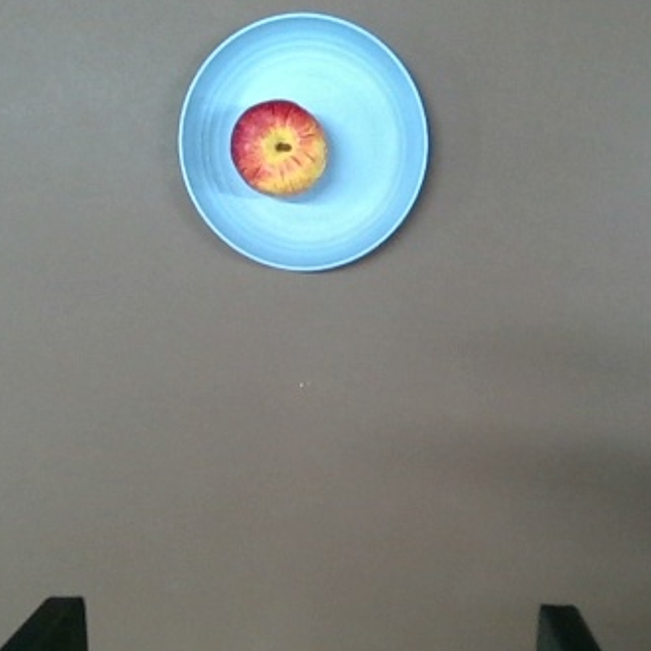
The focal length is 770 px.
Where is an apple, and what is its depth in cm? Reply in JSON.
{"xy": [279, 135], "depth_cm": 57.0}
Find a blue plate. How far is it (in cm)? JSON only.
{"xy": [312, 60], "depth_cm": 60.8}
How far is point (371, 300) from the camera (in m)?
0.66
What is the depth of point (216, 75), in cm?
60.5
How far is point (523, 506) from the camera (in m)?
0.69
